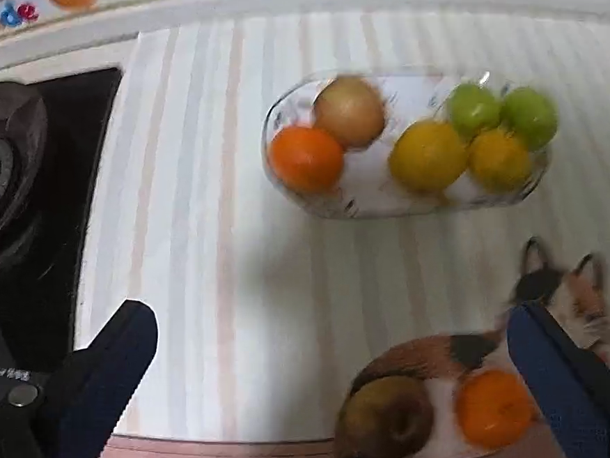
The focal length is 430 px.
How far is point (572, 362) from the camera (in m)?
0.077
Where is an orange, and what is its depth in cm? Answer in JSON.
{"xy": [306, 158], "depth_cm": 34.3}
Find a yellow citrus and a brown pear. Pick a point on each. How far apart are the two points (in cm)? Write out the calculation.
Yellow citrus: at (429, 154), depth ≈ 34.7 cm
Brown pear: at (349, 120), depth ≈ 36.7 cm
Difference across the image ≈ 7.1 cm
Depth difference = 36.7 - 34.7 = 2.0 cm
Straight-line distance = √(difference across the image² + depth difference²) = √(7.1² + 2.0²) = 7.4 cm
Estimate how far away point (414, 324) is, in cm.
33.7
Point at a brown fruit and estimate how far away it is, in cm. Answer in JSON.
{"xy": [384, 415], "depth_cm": 25.2}
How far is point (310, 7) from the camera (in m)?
0.517
